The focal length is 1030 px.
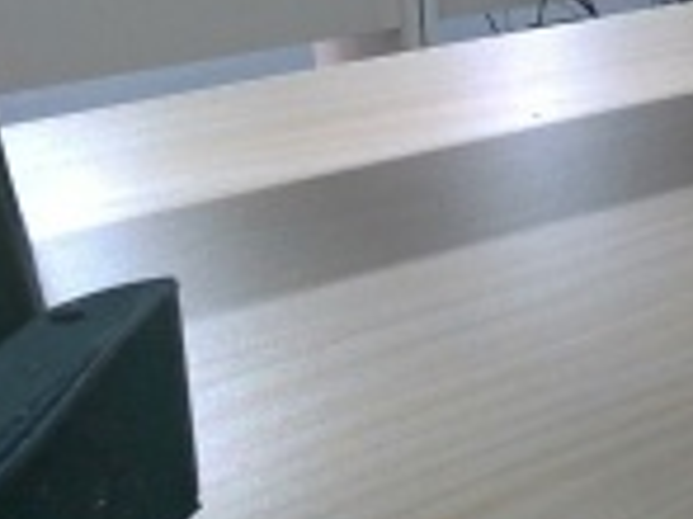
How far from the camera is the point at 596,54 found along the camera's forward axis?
0.598m

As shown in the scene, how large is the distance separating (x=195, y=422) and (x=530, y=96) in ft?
1.001

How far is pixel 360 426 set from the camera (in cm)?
29.3

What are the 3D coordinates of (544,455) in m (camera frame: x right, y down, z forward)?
(0.053, 0.052, 0.270)

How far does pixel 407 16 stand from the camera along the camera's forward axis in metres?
1.367

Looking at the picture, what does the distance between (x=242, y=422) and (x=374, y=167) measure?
0.192 m

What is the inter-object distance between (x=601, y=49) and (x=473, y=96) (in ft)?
0.377

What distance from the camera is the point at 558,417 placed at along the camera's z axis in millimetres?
285

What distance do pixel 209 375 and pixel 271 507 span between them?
7.0 centimetres

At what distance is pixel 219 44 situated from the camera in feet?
4.315

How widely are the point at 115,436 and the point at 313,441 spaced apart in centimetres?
20.6

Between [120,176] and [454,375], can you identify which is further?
[120,176]

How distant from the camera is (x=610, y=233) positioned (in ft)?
1.263

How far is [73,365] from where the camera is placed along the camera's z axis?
0.275 ft

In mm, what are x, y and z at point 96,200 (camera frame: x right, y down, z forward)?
(-104, -25, 465)

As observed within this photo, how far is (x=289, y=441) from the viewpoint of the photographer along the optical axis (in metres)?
0.291

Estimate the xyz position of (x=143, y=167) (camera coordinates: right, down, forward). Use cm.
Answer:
(-9.0, -4.2, 49.4)

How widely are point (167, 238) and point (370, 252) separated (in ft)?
0.273

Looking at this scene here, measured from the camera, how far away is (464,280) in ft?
1.194
